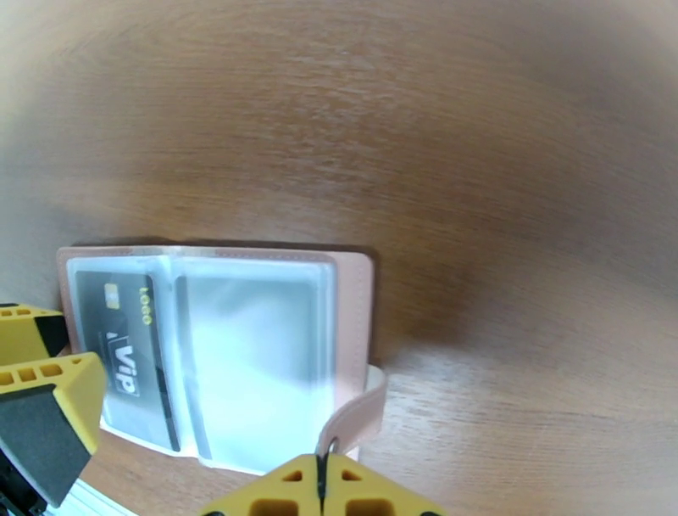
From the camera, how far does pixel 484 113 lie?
0.11 m

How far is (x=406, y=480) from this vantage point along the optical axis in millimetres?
143

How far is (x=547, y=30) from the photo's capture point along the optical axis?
92 mm

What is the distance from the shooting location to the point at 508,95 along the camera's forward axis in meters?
0.10

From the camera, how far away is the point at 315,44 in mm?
110

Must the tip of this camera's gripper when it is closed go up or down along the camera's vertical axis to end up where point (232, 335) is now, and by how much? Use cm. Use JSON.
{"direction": "up", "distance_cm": 2.8}

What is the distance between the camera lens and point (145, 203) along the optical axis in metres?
0.13

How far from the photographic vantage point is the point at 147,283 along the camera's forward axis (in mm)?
133

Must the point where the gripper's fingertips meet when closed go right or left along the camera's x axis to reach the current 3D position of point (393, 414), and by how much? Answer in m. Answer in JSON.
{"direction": "right", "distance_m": 0.023}

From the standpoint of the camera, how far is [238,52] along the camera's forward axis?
0.11 m

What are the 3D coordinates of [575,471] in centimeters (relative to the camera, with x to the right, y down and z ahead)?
(12.8, 9.9, 13.0)

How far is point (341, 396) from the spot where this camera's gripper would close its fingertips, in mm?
42

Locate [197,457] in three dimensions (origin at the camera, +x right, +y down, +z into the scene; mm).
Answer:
(-68, 88, 154)

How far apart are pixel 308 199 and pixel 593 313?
4.84 inches

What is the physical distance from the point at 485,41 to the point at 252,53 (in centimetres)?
8.9

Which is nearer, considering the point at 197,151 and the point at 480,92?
the point at 480,92

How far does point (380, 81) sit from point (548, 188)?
0.236 feet

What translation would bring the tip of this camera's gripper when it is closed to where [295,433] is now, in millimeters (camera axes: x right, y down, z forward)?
(-18, 14, 49)

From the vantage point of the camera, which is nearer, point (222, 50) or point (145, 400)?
point (222, 50)

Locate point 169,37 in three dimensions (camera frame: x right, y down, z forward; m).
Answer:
(-0.072, -0.108, 0.116)

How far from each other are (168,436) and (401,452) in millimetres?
111

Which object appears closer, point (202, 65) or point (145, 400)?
point (202, 65)

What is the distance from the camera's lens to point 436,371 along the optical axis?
13.0 centimetres

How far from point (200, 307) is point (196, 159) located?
0.190ft

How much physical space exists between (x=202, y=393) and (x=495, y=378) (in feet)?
0.40
